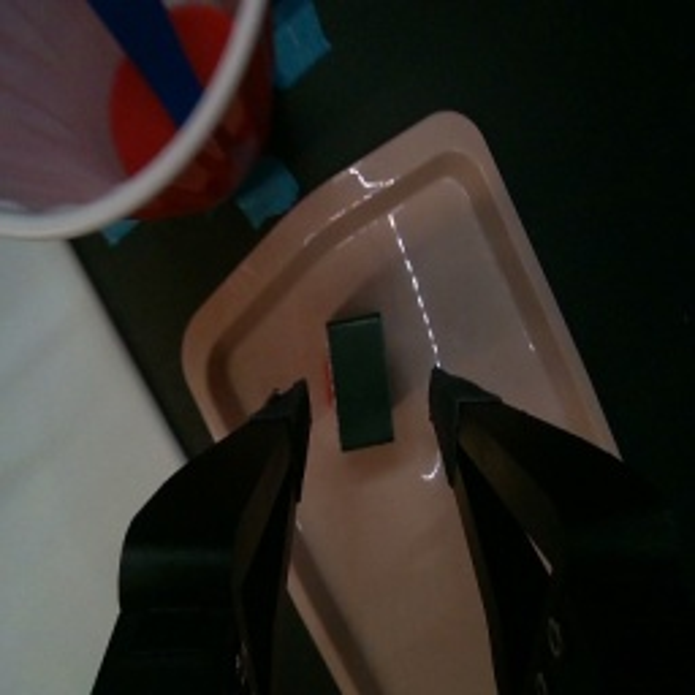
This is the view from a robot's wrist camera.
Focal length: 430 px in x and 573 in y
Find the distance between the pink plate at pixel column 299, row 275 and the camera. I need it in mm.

Estimated at 212 millimeters.

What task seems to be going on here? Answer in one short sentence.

A gripper seems to be about to pick up a dark green block, or has just put it down.

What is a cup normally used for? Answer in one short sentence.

A cup is normally used for holding drinks.

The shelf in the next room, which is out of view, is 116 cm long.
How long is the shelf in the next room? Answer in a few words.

116 cm

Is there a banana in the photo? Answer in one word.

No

